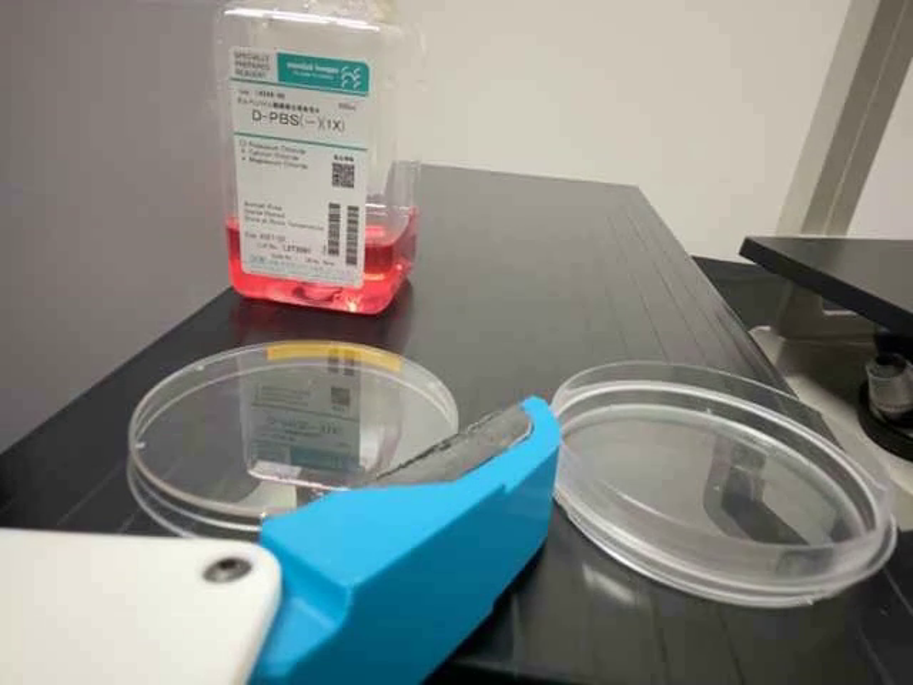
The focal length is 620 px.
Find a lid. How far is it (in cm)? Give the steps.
Position in the image: (258, 428)
Opposite edges: (134, 494), (404, 359)
Size in the image = sqrt((404 - 134)^2 + (494 - 359)^2) = 302 px
Actual size: about 9.6 cm
Distance = focal length * actual size / size in the image = 620 * 9.6 / 302 = 19.7 cm
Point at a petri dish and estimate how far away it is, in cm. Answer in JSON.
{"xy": [715, 484], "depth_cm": 18.7}
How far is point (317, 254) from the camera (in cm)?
27.0
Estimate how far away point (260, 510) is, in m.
0.157
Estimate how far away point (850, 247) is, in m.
0.373
